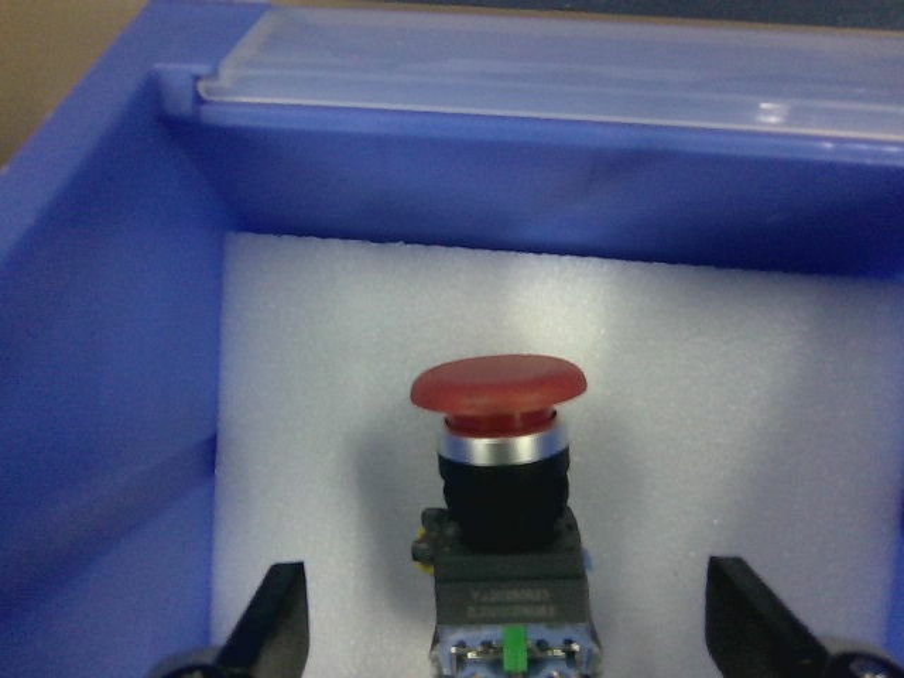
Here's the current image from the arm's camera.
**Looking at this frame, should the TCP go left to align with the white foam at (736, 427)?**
no

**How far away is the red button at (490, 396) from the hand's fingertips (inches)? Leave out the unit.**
2

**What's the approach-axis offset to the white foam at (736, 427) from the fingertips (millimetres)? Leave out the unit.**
11

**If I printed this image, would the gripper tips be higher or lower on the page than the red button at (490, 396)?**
lower

